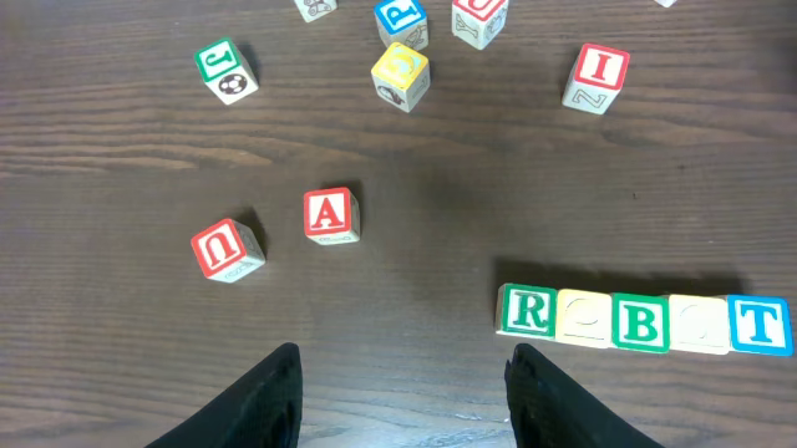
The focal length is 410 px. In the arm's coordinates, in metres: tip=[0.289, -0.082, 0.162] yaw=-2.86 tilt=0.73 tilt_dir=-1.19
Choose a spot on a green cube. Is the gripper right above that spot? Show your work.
Green cube: pixel (640, 311)
Spot straight below the gripper: (421, 347)
Offset right in the image ~ 0.124 m
Offset up in the image ~ 0.021 m
Image right, in the arm's axes = (cos(yaw), sin(yaw)) = (cos(-2.86), sin(-2.86)) = (-0.961, -0.278)
Image up, in the arm's axes = (-sin(yaw), cos(yaw)) = (0.278, -0.961)
Move = offset right * image right + offset up * image up = 0.124 * (-0.961, -0.278) + 0.021 * (0.278, -0.961) = (-0.113, -0.055) m
Target = tip + move = (0.289, -0.082) + (-0.113, -0.055) = (0.176, -0.137) m
Length of the move = sqrt((-0.113)**2 + (-0.055)**2) = 0.126 m
Lined up (within 0.02 m)? 0.126 >= 0.02, so no
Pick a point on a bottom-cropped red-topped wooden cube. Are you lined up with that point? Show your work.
Bottom-cropped red-topped wooden cube: pixel (330, 204)
Spot straight below the gripper: (421, 347)
Offset right in the image ~ -0.057 m
Offset up in the image ~ 0.087 m
Image right, in the arm's axes = (cos(yaw), sin(yaw)) = (cos(-2.86), sin(-2.86)) = (-0.961, -0.278)
Image up, in the arm's axes = (-sin(yaw), cos(yaw)) = (0.278, -0.961)
Move = offset right * image right + offset up * image up = -0.057 * (-0.961, -0.278) + 0.087 * (0.278, -0.961) = (0.079, -0.068) m
Target = tip + move = (0.289, -0.082) + (0.079, -0.068) = (0.368, -0.150) m
Length of the move = sqrt(0.079**2 + (-0.068)**2) = 0.104 m
Lined up (within 0.02 m)? 0.104 >= 0.02, so no
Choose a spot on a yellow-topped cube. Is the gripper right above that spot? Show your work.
Yellow-topped cube: pixel (400, 72)
Spot straight below the gripper: (421, 347)
Offset right in the image ~ -0.013 m
Offset up in the image ~ 0.181 m
Image right, in the arm's axes = (cos(yaw), sin(yaw)) = (cos(-2.86), sin(-2.86)) = (-0.961, -0.278)
Image up, in the arm's axes = (-sin(yaw), cos(yaw)) = (0.278, -0.961)
Move = offset right * image right + offset up * image up = -0.013 * (-0.961, -0.278) + 0.181 * (0.278, -0.961) = (0.063, -0.170) m
Target = tip + move = (0.289, -0.082) + (0.063, -0.170) = (0.352, -0.252) m
Length of the move = sqrt(0.063**2 + (-0.170)**2) = 0.181 m
Lined up (within 0.02 m)? 0.181 >= 0.02, so no
